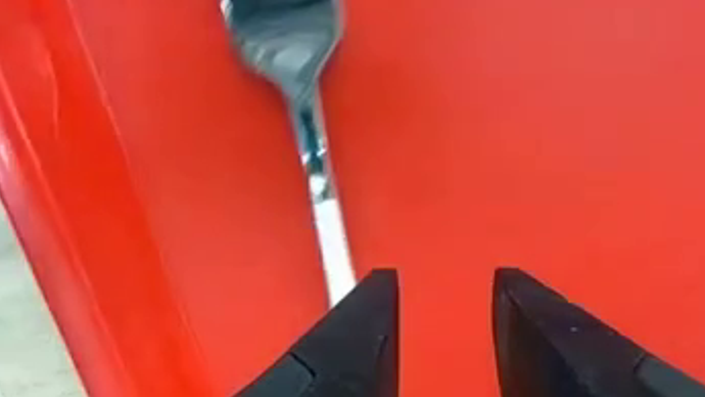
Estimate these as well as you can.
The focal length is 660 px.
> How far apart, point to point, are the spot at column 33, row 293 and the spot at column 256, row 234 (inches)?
2.2 inches
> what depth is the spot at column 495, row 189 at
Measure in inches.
6.9 inches
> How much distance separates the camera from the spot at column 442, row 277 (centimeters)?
18.2 centimeters
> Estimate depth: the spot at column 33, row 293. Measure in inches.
6.6 inches
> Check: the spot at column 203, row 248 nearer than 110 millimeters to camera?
no
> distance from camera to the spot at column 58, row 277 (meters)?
0.146 meters
